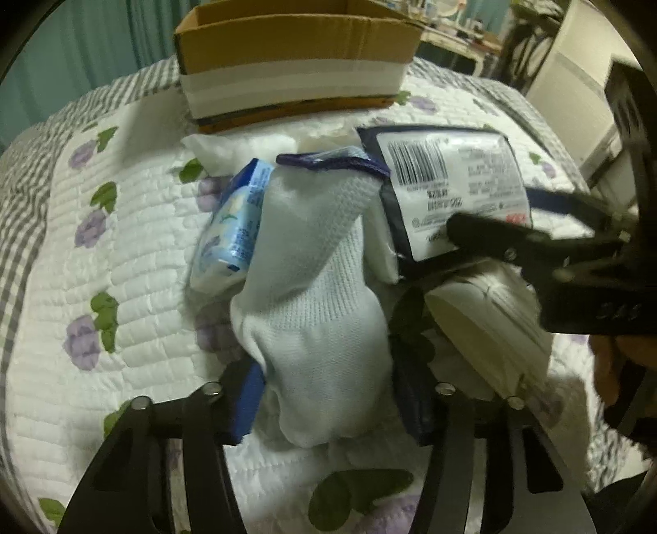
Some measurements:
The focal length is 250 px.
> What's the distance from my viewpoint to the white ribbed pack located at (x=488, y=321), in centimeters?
11.9 centimeters.
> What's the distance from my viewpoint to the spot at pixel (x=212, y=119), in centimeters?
17.8 centimeters.
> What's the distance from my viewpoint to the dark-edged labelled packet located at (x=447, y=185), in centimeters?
11.4 centimeters.
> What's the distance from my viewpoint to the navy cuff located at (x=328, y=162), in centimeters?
8.7 centimeters.
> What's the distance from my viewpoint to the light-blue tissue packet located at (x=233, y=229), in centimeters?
11.4 centimeters.
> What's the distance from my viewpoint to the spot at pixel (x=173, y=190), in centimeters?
16.5 centimeters.
